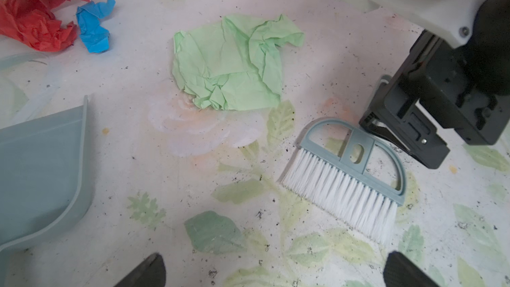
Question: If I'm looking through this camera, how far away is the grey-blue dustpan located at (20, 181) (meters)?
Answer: 0.19 m

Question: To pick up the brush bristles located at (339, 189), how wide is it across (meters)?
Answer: 0.04 m

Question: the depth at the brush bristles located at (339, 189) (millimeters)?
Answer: 215 mm

